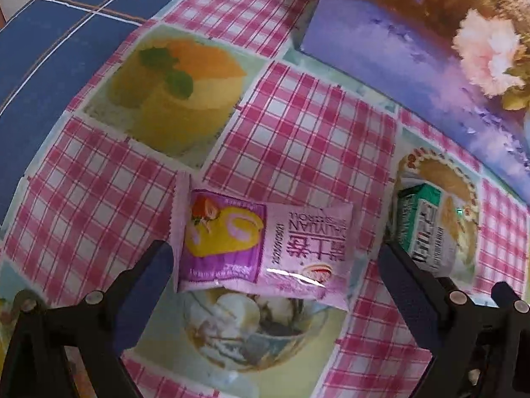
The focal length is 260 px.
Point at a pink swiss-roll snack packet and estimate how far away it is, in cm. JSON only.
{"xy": [262, 246], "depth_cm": 11.9}
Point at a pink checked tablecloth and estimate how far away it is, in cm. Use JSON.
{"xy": [305, 134], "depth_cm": 19.3}
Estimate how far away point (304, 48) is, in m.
0.22
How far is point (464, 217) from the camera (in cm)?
19.5
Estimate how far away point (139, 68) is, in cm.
18.8
